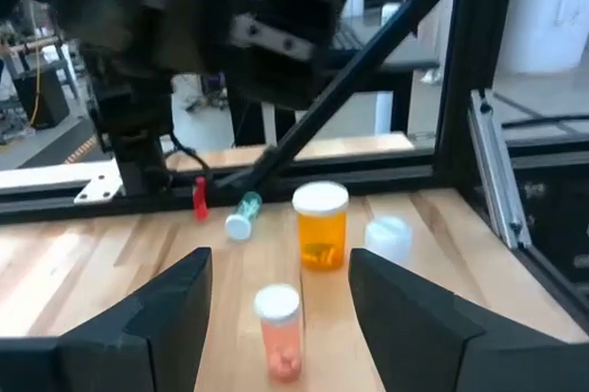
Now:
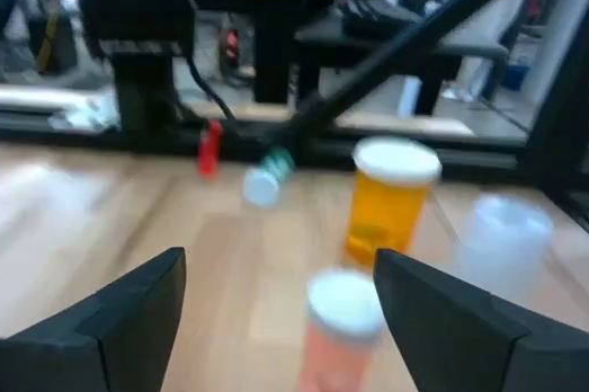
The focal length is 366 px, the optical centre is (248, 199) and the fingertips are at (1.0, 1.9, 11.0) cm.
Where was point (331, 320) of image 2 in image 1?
[269, 314]
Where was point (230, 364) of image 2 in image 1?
[227, 352]
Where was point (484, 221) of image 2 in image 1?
[371, 235]
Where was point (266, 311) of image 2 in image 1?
[248, 315]
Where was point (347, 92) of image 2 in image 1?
[292, 142]
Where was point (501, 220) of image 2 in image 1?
[382, 233]
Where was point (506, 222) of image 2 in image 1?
[385, 234]
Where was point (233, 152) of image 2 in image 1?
[216, 200]
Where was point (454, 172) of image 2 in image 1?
[387, 186]
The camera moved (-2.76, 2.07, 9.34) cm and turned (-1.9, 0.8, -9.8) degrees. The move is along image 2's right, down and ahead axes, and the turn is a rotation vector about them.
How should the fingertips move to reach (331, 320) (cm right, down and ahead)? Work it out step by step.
In image 1: (269, 314)
Lens distortion: small
With the camera's turn undone = (269, 314) rotated by (1.9, -0.8, 9.8) degrees = (245, 302)
Shift in x = 245 - 331 = -86 px
Pixels from centre = 245 - 248 = -3 px
Depth = (focal length * move right - pixels from centre * move ahead) / shift = (366 * (-2.76) - (-3) * 9.34) / (-86) = (-1010.16 - (-28.02)) / (-86) = -982.14 / (-86) = 11.4 cm
Right of the camera = (x - centre x) * depth / focal length = (331 - 248) * 11.4 / 366 = 2.6 cm
Down from the camera = (y - centre y) * depth / focal length = (320 - 199) * 11.4 / 366 = 3.8 cm
Offset = (right, down, depth) - fingertips = (2.6, 3.8, 11.4) - (1.0, 1.9, 11.0) = (1.6, 1.9, 0.4) cm
Between the fingers? no
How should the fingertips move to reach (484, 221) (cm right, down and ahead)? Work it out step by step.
In image 1: (371, 235)
Lens distortion: small
With the camera's turn undone = (371, 235) rotated by (1.9, -0.8, 9.8) degrees = (358, 242)
Shift in x = 358 - 484 = -126 px
Pixels from centre = 358 - 248 = 110 px
Depth = (focal length * move right - pixels from centre * move ahead) / shift = (366 * (-2.76) - 110 * 9.34) / (-126) = (-1010.16 - 1027.4) / (-126) = -2037.56 / (-126) = 16.2 cm
Right of the camera ~ 10.6 cm
Down from the camera ~ 1.0 cm
Offset = (right, down, depth) - fingertips = (10.6, 1.0, 16.2) - (1.0, 1.9, 11.0) = (9.6, -0.9, 5.2) cm
Between the fingers? no
